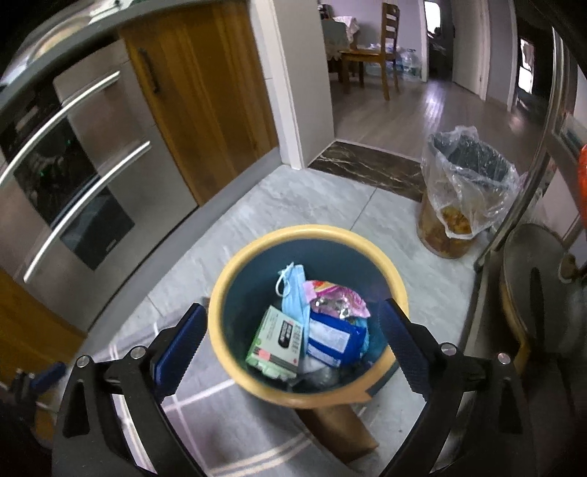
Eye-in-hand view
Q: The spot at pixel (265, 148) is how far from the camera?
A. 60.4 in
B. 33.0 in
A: B
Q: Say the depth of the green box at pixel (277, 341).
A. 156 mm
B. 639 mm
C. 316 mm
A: C
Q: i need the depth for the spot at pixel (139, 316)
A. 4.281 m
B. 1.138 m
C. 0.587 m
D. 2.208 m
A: C
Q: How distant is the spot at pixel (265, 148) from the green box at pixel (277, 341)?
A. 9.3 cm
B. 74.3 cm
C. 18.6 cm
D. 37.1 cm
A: B
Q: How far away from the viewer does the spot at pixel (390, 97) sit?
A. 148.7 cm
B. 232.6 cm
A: A
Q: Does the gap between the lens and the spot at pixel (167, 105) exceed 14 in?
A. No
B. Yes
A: B
